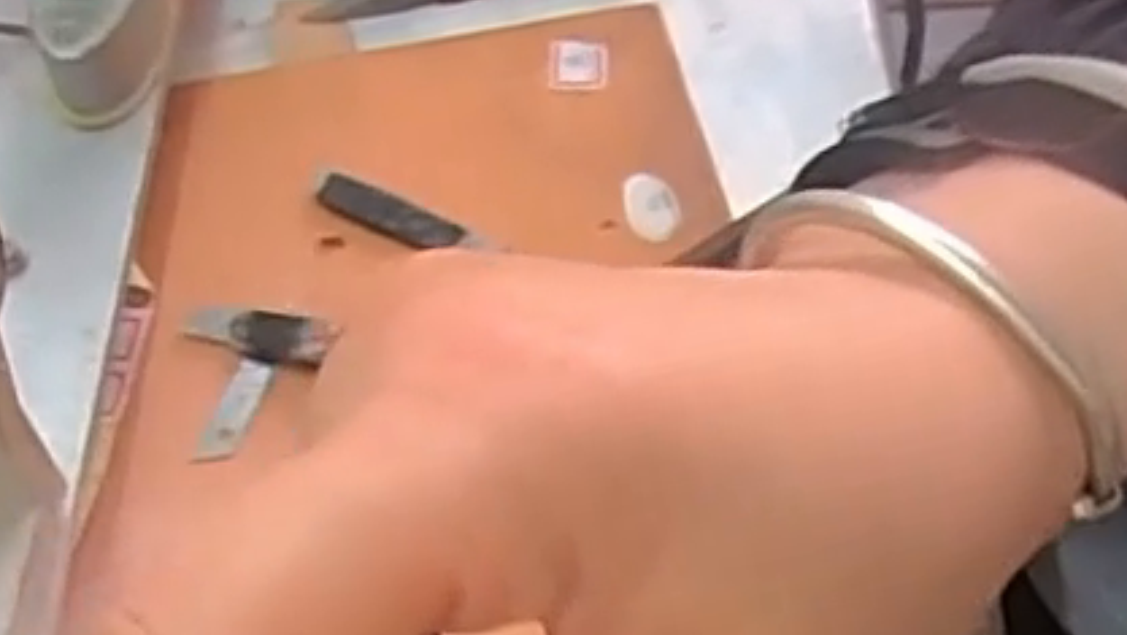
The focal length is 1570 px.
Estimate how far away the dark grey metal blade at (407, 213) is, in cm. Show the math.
Opposite edges: (322, 178), (479, 246)
Physical size ≈ 4.1 cm
Size in the image = √((479 − 322)² + (246 − 178)²) = 171 px
Depth = focal length × physical size / size in the image = 1570 × 4.1 / 171 = 37.6 cm
